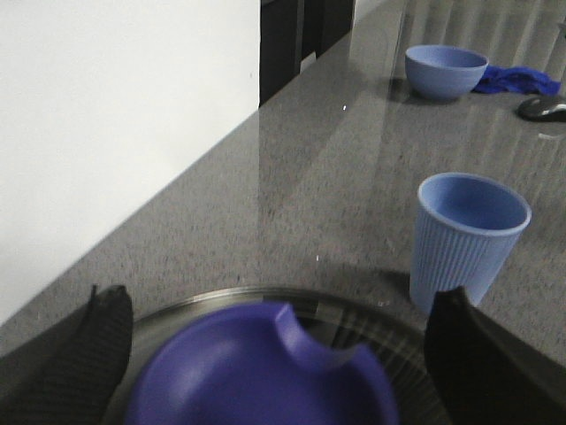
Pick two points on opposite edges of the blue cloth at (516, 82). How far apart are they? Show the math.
Actual size ≈ 5.6 cm
Edges: (516, 92), (517, 66)
Size in pixels = √((517 - 516)² + (92 - 66)²) = 26 px
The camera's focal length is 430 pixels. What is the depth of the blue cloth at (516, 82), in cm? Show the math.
Depth = focal length × actual size / size in pixels = 430 × 5.6 / 26 = 92.6 cm
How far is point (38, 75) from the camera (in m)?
0.331
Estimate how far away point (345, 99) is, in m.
0.817
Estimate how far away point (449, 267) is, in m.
0.345
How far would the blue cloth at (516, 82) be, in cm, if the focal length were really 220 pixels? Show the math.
Depth = focal length × actual size / size in pixels = 220 × 5.6 / 26 = 47.4 cm
